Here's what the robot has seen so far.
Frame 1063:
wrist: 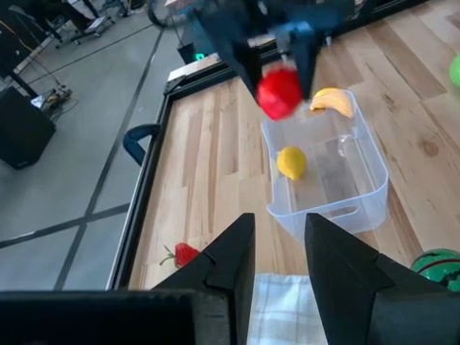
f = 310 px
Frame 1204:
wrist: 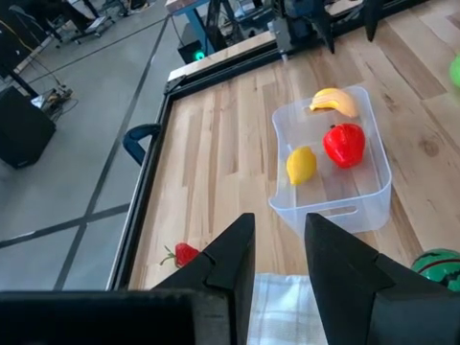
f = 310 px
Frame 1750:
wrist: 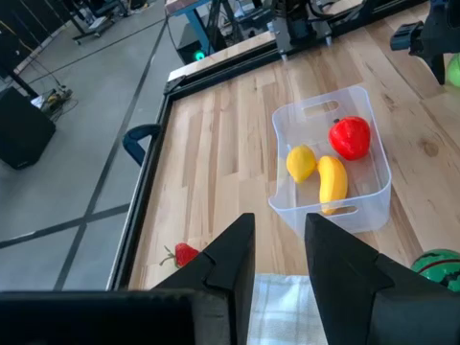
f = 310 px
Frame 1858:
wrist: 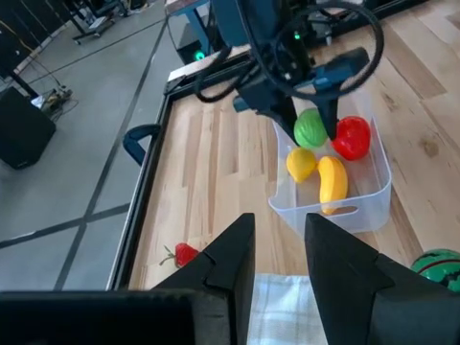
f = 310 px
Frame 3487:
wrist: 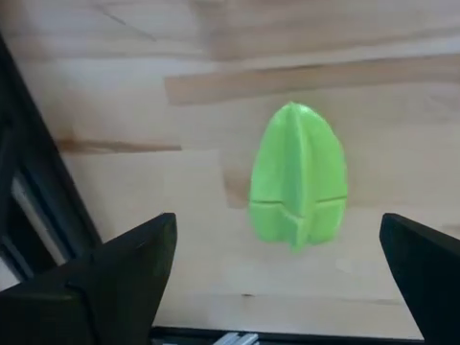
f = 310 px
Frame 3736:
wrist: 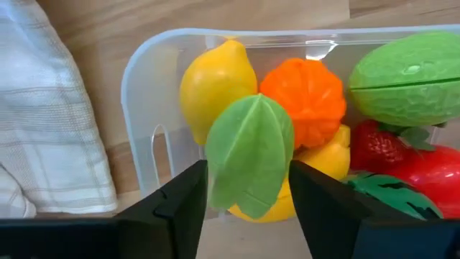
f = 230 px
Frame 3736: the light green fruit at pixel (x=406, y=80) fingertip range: 8 centimeters
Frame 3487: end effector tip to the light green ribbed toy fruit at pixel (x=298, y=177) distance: 4 centimeters
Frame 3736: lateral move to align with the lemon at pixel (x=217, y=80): 2 centimeters left
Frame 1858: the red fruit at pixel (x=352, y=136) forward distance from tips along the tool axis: 32 centimeters
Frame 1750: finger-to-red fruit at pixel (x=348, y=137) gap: 35 centimeters
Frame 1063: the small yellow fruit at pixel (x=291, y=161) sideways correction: 4 centimeters right
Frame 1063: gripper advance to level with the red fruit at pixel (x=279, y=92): 26 centimeters
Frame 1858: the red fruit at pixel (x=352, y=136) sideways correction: 12 centimeters right
